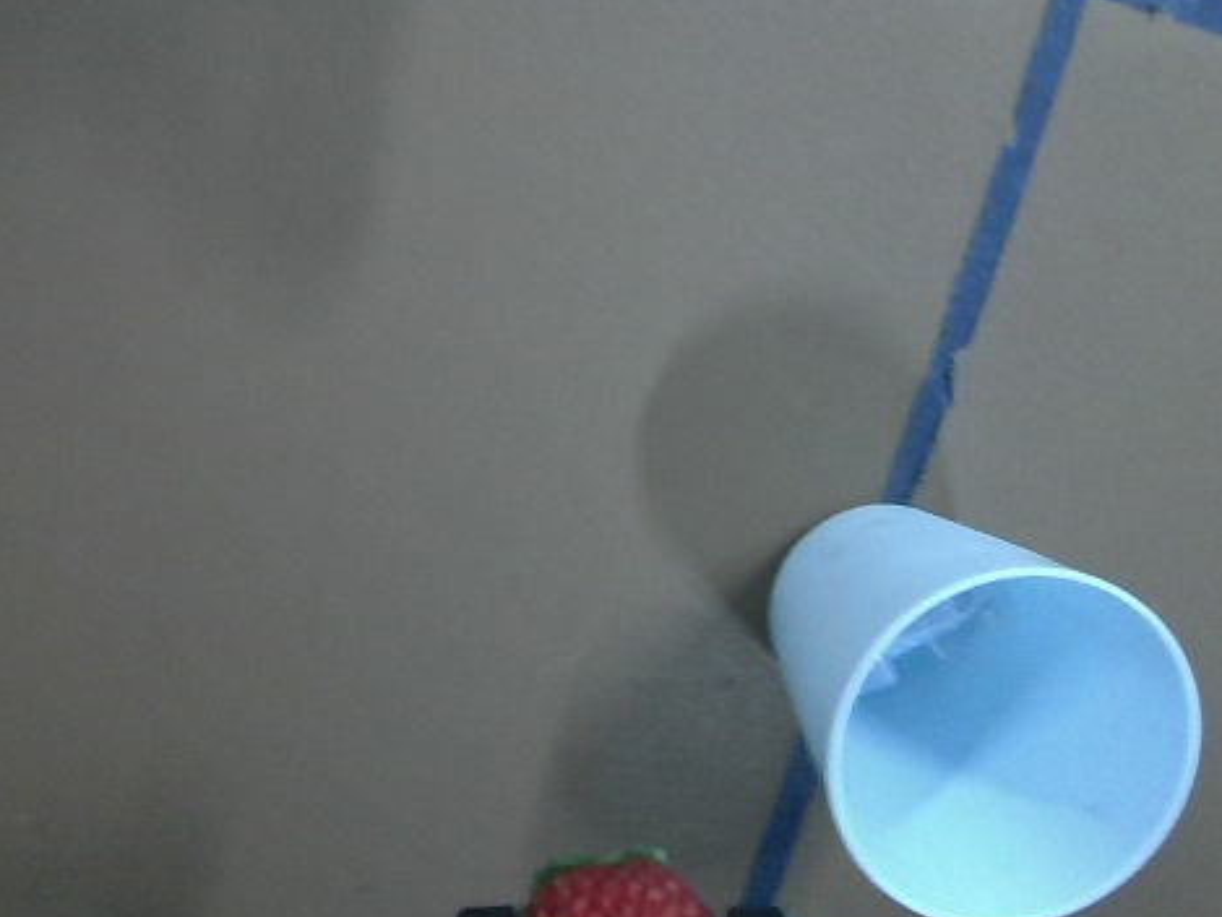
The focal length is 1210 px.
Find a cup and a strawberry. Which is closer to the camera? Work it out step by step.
Cup: pixel (996, 707), depth ≈ 30.0 cm
Strawberry: pixel (616, 902), depth ≈ 15.3 cm
Depths: 15.3 < 30.0
Closer to the camera: strawberry
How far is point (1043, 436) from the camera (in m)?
0.321
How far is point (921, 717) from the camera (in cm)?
31.1
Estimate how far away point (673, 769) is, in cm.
32.5
